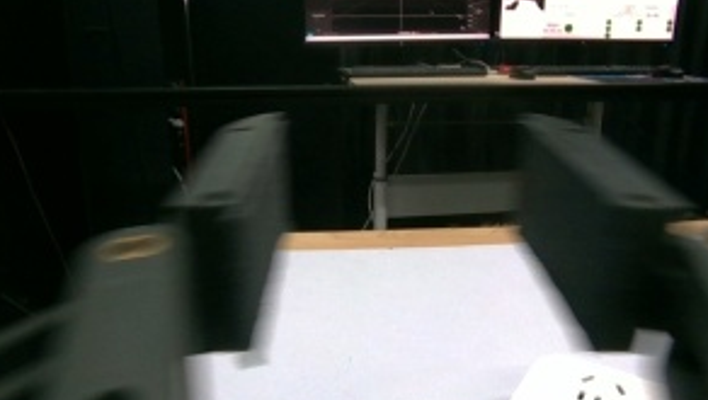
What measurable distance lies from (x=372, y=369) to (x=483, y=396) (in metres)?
0.063

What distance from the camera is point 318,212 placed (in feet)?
7.001

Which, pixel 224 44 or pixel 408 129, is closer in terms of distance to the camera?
pixel 224 44

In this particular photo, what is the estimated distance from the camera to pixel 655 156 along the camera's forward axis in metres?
2.392

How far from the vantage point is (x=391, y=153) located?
7.802ft

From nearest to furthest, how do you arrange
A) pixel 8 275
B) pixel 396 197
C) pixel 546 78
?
pixel 8 275
pixel 546 78
pixel 396 197

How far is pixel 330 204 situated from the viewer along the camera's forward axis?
83.07 inches

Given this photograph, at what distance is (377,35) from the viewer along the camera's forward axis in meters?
1.756

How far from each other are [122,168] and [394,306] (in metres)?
1.323

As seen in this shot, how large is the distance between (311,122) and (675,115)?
1.661 metres

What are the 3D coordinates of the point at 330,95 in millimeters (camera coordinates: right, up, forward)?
(-48, 222, 1114)

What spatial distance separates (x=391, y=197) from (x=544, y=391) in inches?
70.38

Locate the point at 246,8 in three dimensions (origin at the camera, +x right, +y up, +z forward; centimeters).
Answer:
(-42.0, 74.7, 203.0)

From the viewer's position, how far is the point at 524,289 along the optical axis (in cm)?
40.2

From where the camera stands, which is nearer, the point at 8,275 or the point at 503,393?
the point at 503,393

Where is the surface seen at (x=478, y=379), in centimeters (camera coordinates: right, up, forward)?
(6.9, -9.9, 29.4)

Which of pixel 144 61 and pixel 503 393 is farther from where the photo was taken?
pixel 144 61

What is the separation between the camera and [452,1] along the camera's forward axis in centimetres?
175.4

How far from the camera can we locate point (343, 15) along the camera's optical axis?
67.70 inches

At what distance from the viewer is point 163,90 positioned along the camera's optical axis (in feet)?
3.593

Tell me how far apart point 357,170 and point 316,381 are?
188.0 cm

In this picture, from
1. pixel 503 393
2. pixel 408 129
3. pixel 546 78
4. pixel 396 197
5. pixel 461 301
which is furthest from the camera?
pixel 408 129

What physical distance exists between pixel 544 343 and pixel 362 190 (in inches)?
72.75
